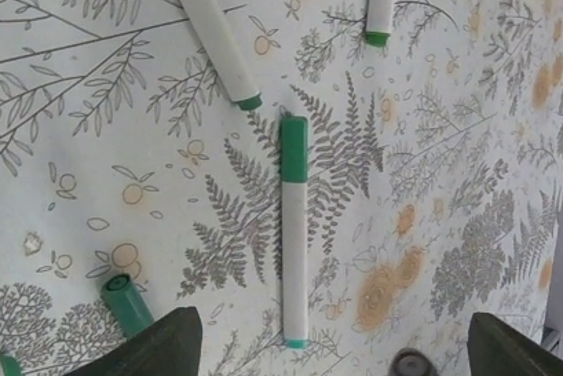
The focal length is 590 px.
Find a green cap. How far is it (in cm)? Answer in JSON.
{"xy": [292, 128], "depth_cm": 27.8}
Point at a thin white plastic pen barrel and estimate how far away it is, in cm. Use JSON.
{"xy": [234, 80], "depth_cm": 24.2}
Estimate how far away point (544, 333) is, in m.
0.799
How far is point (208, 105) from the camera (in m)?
0.244
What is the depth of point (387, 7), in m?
0.309
